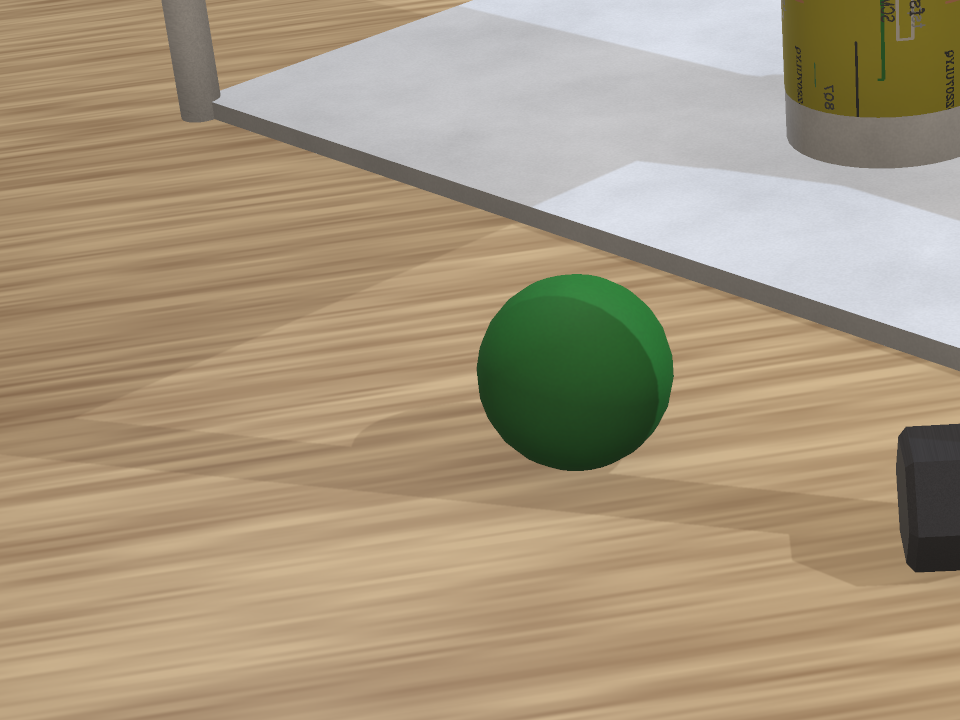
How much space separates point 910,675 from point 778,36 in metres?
0.355

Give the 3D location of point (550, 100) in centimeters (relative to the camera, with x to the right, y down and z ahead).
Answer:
(2.2, -8.1, 67.5)

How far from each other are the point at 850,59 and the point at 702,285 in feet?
0.271

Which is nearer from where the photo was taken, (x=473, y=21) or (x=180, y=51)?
(x=180, y=51)

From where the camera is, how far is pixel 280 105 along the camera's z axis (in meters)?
0.696

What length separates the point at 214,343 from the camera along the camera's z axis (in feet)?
1.814

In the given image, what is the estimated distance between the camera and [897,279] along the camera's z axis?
532mm

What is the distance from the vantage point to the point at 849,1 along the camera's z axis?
57.9cm

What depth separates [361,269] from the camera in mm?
586

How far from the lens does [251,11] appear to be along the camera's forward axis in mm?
815

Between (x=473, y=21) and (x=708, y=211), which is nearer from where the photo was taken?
(x=708, y=211)

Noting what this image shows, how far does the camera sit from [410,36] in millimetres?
748

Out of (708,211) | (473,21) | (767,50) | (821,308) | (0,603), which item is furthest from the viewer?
(473,21)

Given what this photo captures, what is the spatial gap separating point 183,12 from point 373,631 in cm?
32.1

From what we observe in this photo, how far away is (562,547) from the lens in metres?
0.447

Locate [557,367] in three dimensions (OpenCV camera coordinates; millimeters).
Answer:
(16, 2, 449)

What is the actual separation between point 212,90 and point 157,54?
82 mm

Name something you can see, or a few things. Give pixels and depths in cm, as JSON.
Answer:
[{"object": "ball", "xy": [575, 372], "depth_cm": 44.9}]
